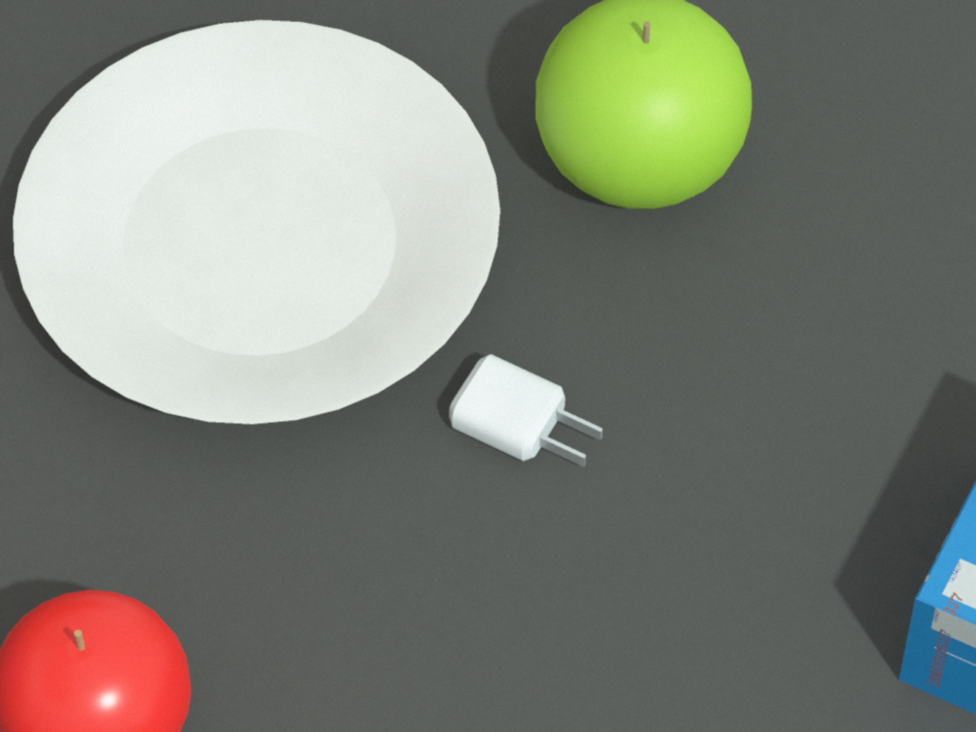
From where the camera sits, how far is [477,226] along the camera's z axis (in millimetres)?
1306

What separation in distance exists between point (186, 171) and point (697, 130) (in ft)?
0.66

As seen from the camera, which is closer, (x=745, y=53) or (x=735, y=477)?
(x=735, y=477)

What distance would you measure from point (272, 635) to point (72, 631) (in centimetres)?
9.3

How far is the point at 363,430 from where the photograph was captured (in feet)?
4.21

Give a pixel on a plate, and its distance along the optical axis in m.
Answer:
[256,221], 1.326 m

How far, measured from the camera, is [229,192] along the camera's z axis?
1.33m

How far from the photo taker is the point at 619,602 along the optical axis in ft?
4.08

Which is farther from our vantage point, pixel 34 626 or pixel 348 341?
pixel 348 341

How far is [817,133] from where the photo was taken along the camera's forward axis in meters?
1.35

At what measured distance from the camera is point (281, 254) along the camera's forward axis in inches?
51.88

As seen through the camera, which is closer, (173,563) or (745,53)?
(173,563)

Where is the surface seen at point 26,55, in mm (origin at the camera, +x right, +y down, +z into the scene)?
(-182, -122, 1373)

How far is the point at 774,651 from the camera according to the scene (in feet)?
4.04

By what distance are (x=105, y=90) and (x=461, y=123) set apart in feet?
0.45

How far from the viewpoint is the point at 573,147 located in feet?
4.23

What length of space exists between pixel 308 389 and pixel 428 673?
118 mm

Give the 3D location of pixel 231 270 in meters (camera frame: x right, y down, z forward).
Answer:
(-0.097, -0.036, 1.314)
